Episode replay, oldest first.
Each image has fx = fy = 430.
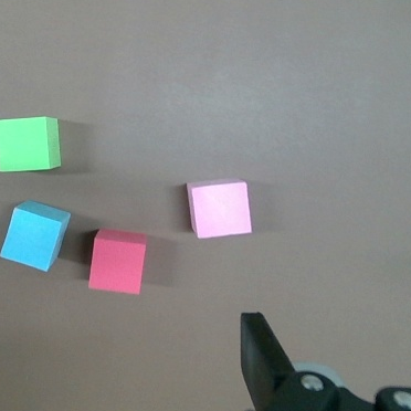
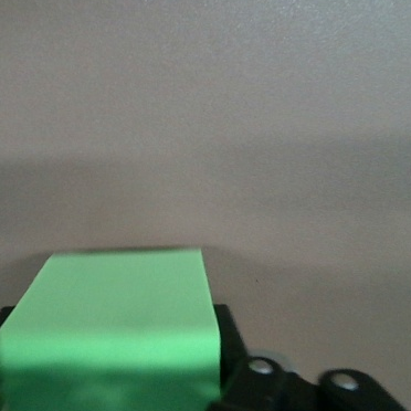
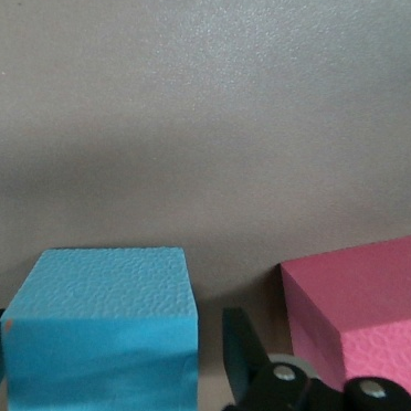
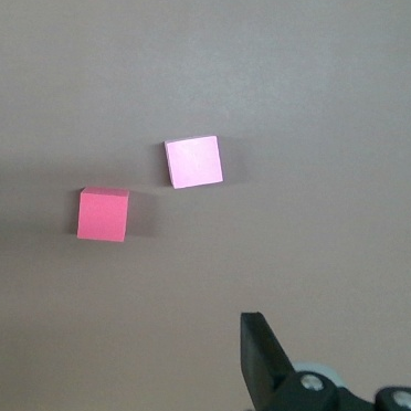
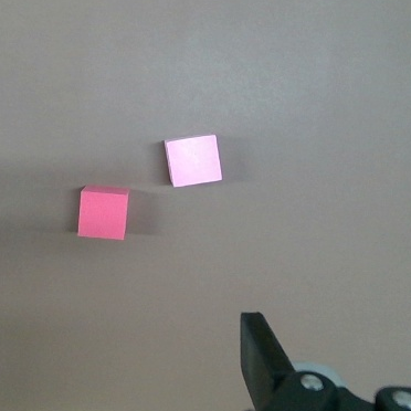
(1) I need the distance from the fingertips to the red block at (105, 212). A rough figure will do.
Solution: The gap is 15 inches.
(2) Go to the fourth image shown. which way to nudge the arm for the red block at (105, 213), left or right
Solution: That's left.
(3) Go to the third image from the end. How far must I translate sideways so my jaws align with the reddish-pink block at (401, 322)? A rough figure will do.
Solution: For the reddish-pink block at (401, 322): 3 inches to the right.
